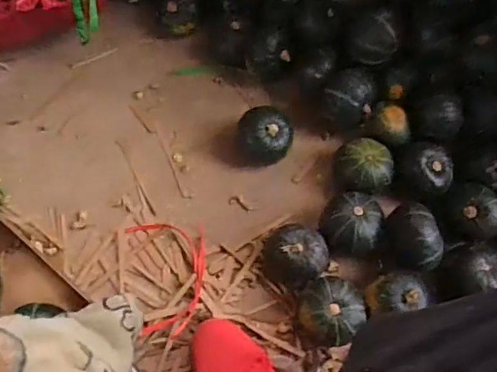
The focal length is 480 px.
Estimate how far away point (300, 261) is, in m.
0.58
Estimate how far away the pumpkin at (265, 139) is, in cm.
67.4
